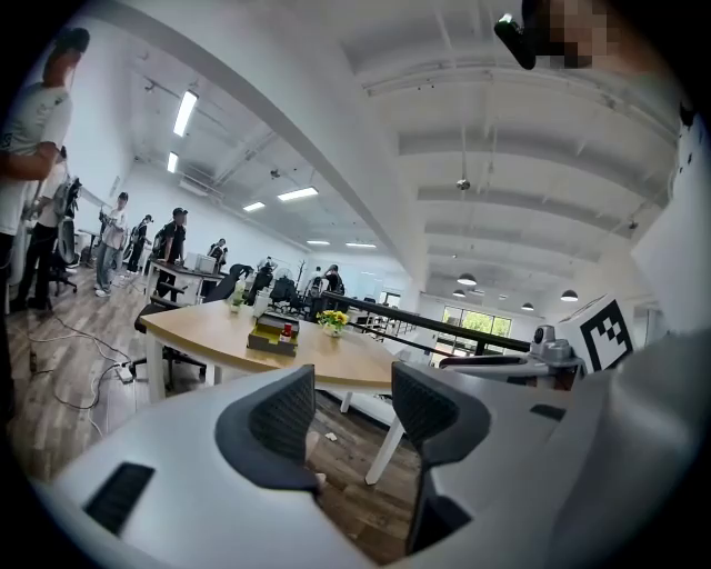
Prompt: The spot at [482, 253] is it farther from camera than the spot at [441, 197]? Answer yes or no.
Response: yes

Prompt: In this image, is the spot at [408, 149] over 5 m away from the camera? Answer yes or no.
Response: no

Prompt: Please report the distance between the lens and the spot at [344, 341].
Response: around 1.00 m

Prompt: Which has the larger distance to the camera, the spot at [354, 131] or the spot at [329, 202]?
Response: the spot at [329, 202]

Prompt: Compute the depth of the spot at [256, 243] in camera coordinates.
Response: around 5.34 m

